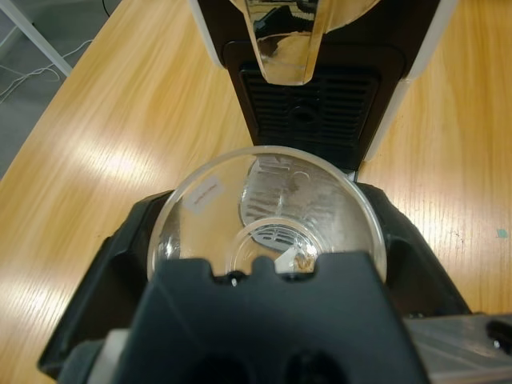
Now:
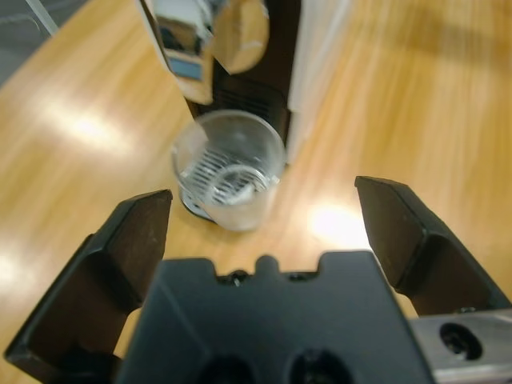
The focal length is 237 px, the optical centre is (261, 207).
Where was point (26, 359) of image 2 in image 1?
on the gripper
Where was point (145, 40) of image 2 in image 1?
[167, 55]
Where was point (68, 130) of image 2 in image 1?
[104, 167]
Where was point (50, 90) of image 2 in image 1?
[79, 128]
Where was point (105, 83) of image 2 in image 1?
[134, 109]
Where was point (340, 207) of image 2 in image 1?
[449, 205]
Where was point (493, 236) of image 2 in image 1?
out of view
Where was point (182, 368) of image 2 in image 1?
on the gripper
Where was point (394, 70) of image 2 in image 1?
[466, 27]
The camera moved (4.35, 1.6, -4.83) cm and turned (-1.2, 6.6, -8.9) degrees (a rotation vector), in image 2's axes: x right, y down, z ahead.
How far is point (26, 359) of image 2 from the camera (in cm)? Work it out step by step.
In image 1: it moves with the camera, so can't triangulate
Depth ~ 5.0 cm
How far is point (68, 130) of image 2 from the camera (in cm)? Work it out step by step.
In image 1: (104, 167)
Lens distortion: small
Corrected for the turn = (104, 167) rotated by (1.2, -6.6, 8.9) degrees = (70, 130)
Shift in x = 70 - 68 = 2 px, too small to triangulate
Depth ~ 29.2 cm
